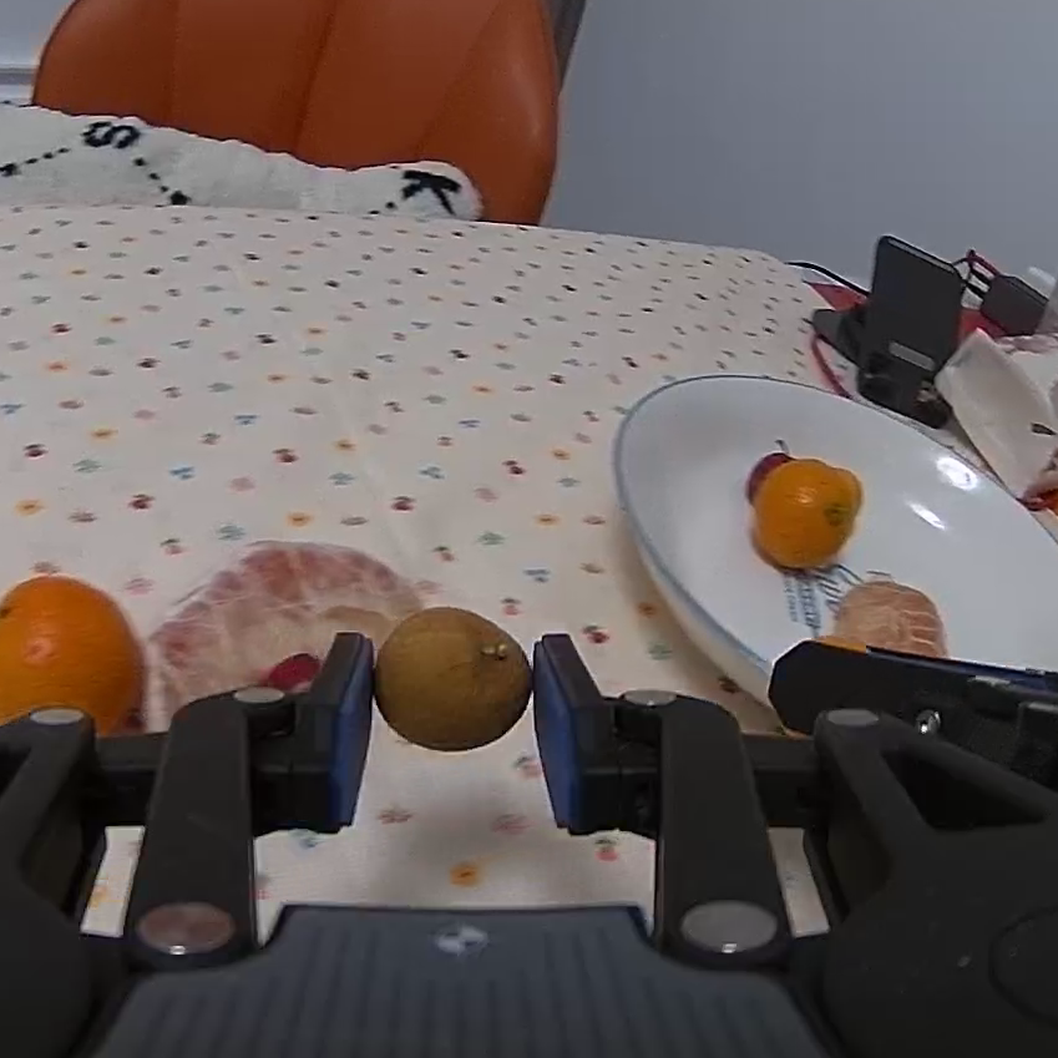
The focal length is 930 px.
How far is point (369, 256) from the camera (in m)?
0.500
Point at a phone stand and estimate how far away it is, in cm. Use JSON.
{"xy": [911, 334], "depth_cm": 51.3}
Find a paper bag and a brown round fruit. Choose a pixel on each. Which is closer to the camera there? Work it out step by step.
Paper bag: at (1042, 403), depth ≈ 42.5 cm
Brown round fruit: at (452, 679), depth ≈ 14.7 cm
Comparison: 14.7 < 42.5
Closer to the camera: brown round fruit
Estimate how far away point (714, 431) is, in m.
0.365
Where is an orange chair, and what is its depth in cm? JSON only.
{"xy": [300, 66], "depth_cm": 81.2}
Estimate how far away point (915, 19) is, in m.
1.044
